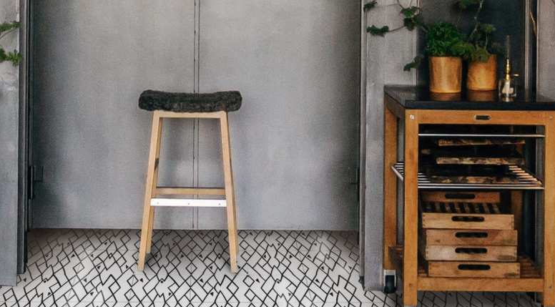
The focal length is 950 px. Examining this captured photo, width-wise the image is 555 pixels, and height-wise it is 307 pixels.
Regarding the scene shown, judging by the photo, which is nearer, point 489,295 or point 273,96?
point 489,295

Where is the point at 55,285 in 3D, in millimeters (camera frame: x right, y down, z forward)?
(-1003, 596, 4211)

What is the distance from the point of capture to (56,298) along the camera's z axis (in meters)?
4.03

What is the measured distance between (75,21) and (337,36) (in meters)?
1.36

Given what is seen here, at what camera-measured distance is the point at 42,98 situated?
487 centimetres

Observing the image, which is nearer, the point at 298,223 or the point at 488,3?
the point at 488,3

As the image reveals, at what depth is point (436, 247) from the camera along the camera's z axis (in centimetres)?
371

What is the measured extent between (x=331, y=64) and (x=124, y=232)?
4.73 feet

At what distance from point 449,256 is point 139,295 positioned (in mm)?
1351

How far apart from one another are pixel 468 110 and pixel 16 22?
1925 mm

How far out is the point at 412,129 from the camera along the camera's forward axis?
3618mm

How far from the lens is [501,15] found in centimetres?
428

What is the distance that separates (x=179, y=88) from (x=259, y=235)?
3.01 feet

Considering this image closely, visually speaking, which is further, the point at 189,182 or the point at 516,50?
the point at 189,182

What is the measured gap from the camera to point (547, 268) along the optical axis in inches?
146

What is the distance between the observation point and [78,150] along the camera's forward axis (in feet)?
16.2

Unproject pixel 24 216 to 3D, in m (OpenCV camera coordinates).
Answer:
(-1.18, 0.29, 4.34)

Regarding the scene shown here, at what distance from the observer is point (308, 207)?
510cm

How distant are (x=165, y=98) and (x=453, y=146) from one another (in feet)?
4.23

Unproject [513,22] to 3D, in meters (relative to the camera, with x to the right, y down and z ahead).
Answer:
(1.02, -0.57, 4.26)

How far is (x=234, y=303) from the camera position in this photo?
4.08 metres
